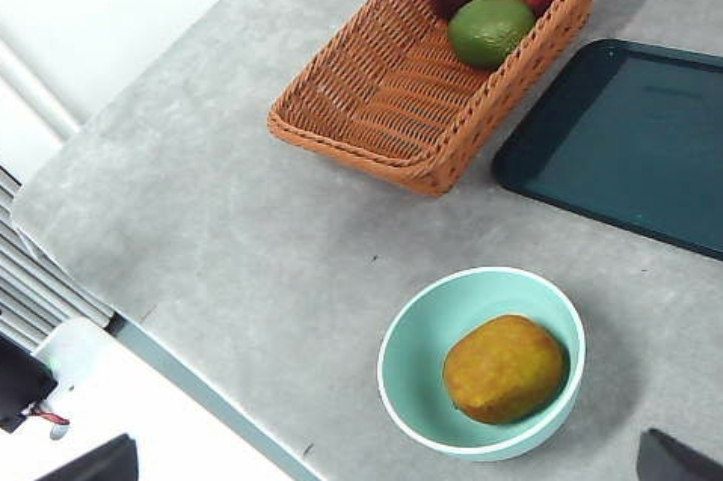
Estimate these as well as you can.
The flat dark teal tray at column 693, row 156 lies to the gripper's right.
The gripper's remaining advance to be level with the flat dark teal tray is 0.366 meters.
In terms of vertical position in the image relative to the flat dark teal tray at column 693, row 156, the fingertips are further down.
